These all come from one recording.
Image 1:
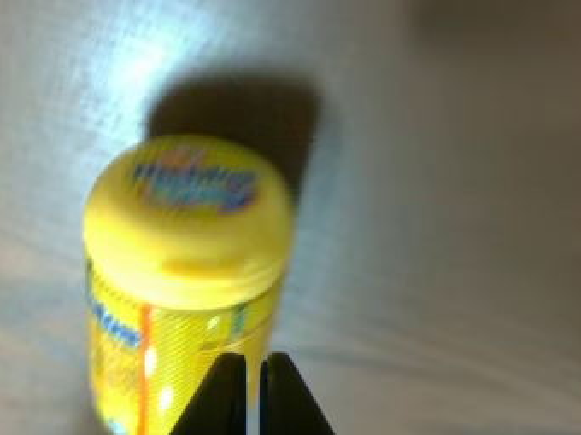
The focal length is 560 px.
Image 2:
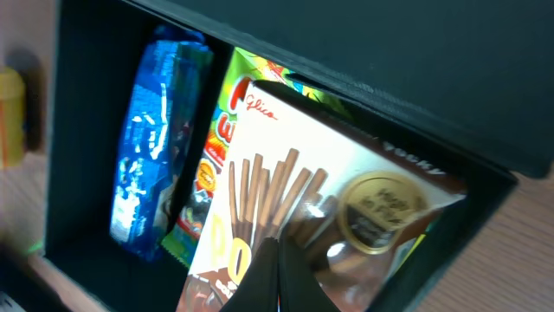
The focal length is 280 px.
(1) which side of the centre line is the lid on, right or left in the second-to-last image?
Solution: left
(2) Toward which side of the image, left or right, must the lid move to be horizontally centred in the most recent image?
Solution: left
